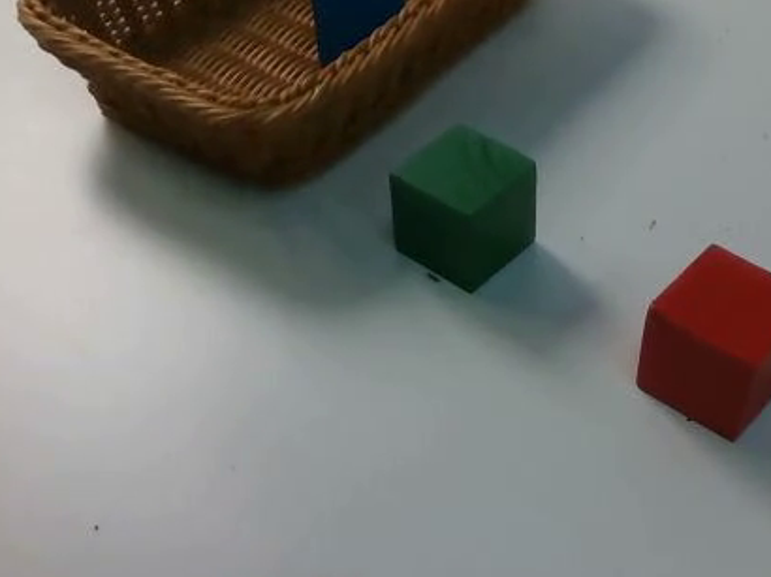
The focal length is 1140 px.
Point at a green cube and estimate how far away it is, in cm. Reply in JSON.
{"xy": [465, 190], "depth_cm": 51.4}
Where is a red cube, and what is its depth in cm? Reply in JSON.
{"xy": [724, 331], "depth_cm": 45.3}
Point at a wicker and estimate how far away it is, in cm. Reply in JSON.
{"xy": [181, 17], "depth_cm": 67.9}
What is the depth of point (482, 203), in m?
0.508
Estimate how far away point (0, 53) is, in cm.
69.2
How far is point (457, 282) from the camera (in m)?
0.544
